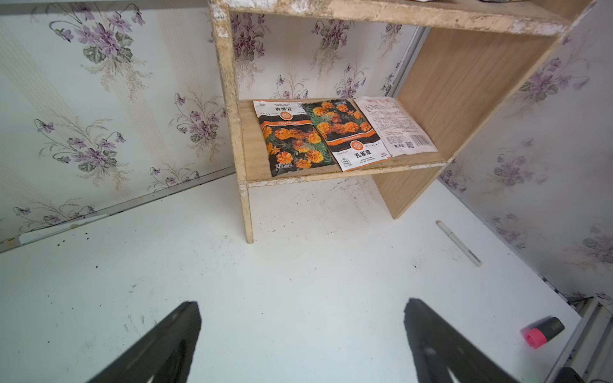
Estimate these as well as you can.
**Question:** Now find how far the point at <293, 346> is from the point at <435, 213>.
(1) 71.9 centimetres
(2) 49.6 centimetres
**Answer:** 2

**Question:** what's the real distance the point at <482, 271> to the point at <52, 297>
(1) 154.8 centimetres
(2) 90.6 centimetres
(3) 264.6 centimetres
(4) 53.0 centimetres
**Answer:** 2

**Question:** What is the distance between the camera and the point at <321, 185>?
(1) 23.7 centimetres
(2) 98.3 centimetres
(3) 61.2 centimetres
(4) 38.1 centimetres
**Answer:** 3

